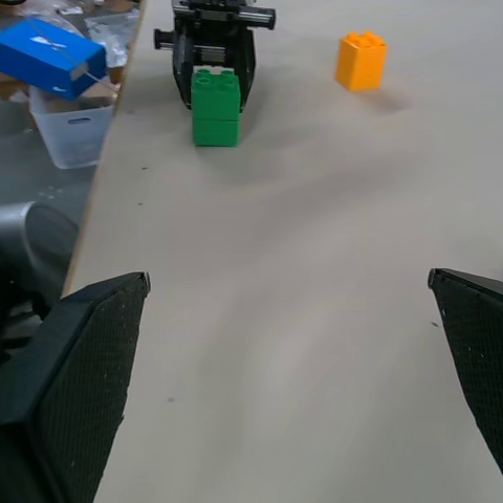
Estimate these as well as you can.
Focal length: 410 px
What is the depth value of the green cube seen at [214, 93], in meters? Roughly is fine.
0.27 m, roughly.
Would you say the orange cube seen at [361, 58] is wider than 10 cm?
no
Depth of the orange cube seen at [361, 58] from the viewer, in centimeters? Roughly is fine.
Looks like 35 cm.
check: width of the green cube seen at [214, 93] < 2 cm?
no
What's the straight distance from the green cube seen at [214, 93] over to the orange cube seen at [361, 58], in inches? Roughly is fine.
6 in or so.
